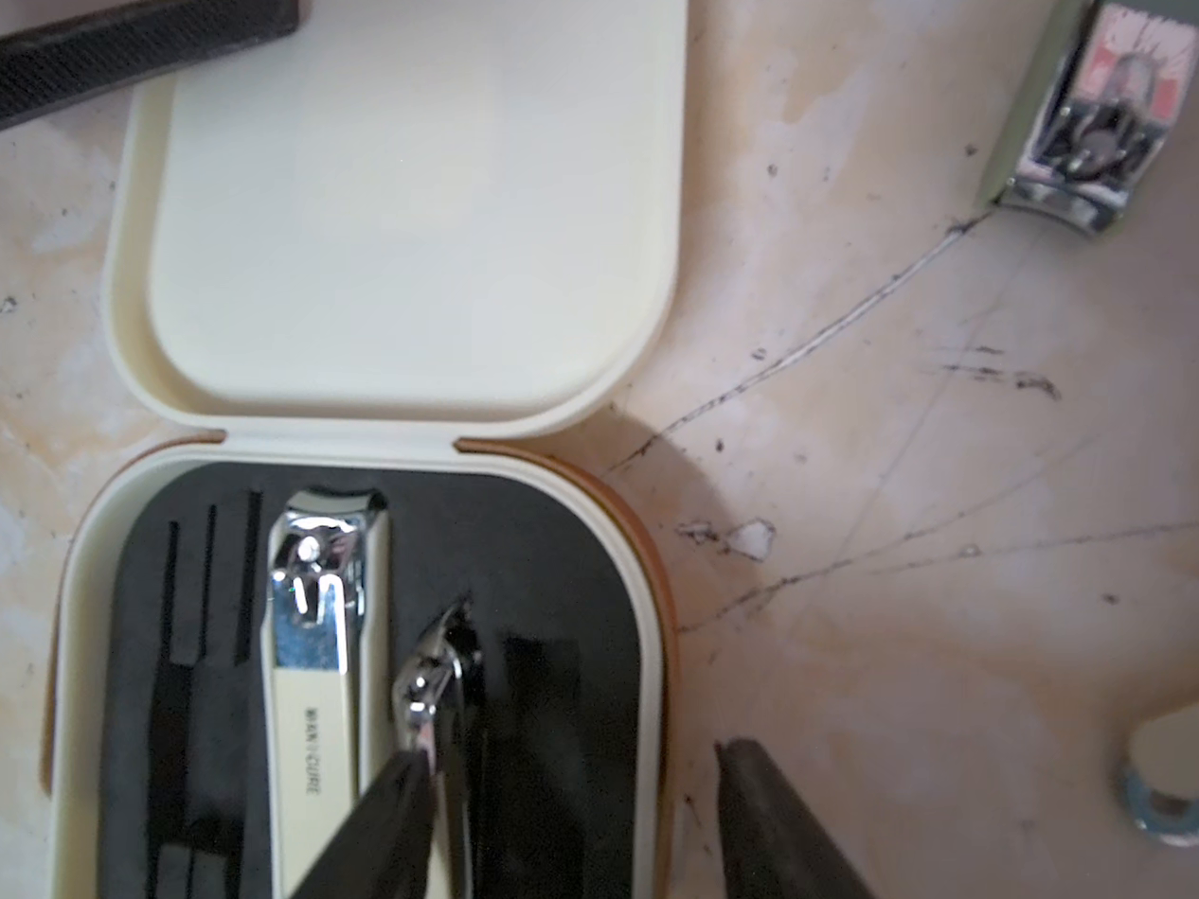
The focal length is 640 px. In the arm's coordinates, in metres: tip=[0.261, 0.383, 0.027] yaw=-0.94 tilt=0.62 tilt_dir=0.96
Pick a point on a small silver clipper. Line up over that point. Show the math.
Small silver clipper: at (440, 697)
Where the gripper would land: (564, 805)
Error right in the picture ≈ -0.019 m
Error up in the picture ≈ 0.014 m
Picture right, in the arm's axes = (cos(yaw), sin(yaw)) = (cos(-0.94), sin(-0.94)) = (0.590, -0.808)
Picture up, in the arm's axes = (-sin(yaw), cos(yaw)) = (0.808, 0.590)
Move = error right × picture right + error up × picture up = -0.019 × (0.590, -0.808) + 0.014 × (0.808, 0.590) = (0.000, 0.024) m
Goal = tip + move = (0.261, 0.383) + (0.000, 0.024) = (0.261, 0.407) m
Length of the move = √(0.000² + 0.024²) = 0.024 m
Lined up to begin with (within 0.02 m)? 0.024 ≥ 0.02, so no
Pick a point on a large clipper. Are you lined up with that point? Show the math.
Large clipper: at (322, 656)
Where the gripper would land: (564, 805)
Error right in the picture ≈ -0.039 m
Error up in the picture ≈ 0.020 m
Picture right, in the arm's axes = (cos(yaw), sin(yaw)) = (cos(-0.94), sin(-0.94)) = (0.590, -0.808)
Picture up, in the arm's axes = (-sin(yaw), cos(yaw)) = (0.808, 0.590)
Move = error right × picture right + error up × picture up = -0.039 × (0.590, -0.808) + 0.020 × (0.808, 0.590) = (-0.007, 0.043) m
Goal = tip + move = (0.261, 0.383) + (-0.007, 0.043) = (0.254, 0.426) m
Length of the move = √((-0.007)² + 0.043²) = 0.044 m
Lined up (within 0.02 m)? 0.044 ≥ 0.02, so no
